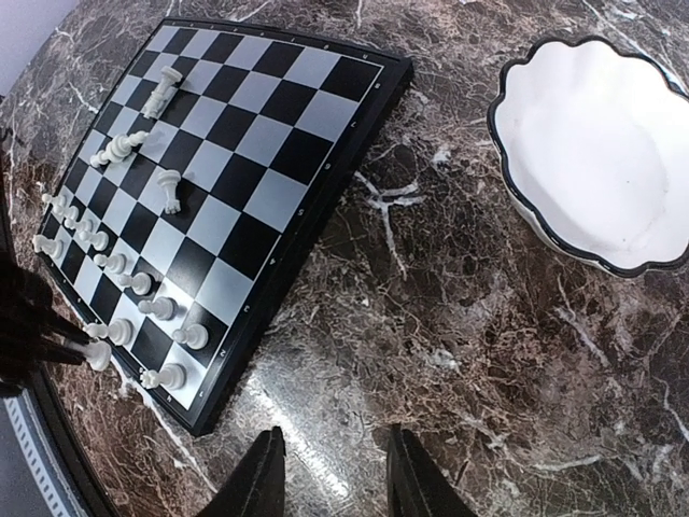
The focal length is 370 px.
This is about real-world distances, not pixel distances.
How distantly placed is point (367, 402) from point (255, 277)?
0.097 metres

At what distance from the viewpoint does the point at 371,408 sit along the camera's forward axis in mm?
198

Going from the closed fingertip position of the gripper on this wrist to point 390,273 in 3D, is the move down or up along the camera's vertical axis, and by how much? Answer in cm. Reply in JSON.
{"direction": "up", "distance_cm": 4.4}

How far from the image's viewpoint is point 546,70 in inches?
6.73

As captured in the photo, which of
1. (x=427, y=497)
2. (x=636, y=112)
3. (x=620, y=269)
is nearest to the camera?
(x=427, y=497)

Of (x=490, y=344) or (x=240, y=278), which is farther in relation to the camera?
(x=240, y=278)

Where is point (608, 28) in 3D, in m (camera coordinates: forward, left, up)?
(0.193, -0.214, 0.180)

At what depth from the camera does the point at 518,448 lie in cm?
17.0

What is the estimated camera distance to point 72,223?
273mm

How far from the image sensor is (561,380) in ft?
0.560

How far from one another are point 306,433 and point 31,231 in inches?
15.12

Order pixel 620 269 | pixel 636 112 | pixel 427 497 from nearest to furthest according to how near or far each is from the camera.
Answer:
pixel 427 497 → pixel 620 269 → pixel 636 112

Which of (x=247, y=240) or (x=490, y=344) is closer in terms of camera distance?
(x=490, y=344)

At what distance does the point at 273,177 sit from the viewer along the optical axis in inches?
8.81

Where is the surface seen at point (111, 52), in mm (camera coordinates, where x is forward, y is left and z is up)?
(353, 278, 258)

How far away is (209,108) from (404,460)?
0.262 metres

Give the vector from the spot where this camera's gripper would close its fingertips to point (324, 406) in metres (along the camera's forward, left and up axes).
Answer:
(0.112, 0.006, -0.034)

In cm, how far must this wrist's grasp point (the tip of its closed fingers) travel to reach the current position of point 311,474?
13.2

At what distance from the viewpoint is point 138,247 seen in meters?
0.246

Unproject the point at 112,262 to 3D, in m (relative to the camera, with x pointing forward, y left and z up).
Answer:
(0.241, 0.165, -0.002)

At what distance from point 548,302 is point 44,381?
1.437 feet

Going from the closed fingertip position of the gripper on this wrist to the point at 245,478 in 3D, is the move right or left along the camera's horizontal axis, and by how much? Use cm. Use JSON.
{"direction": "left", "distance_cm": 2.0}

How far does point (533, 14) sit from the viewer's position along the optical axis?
8.37 inches

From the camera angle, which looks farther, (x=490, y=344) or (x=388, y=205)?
(x=388, y=205)

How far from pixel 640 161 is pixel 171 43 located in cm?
39.2

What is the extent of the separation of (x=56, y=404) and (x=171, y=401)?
180 millimetres

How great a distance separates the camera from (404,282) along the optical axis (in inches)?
8.13
